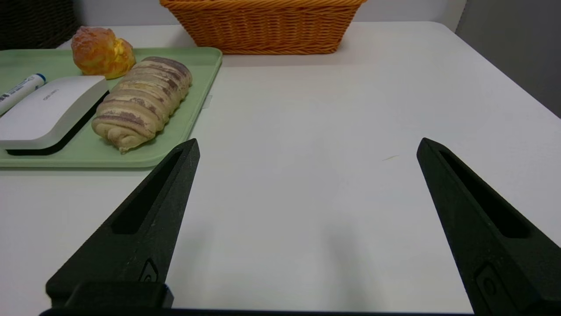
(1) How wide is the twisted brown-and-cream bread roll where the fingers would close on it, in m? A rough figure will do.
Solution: ~0.06 m
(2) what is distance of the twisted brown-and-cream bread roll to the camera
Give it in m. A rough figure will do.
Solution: ~0.27 m
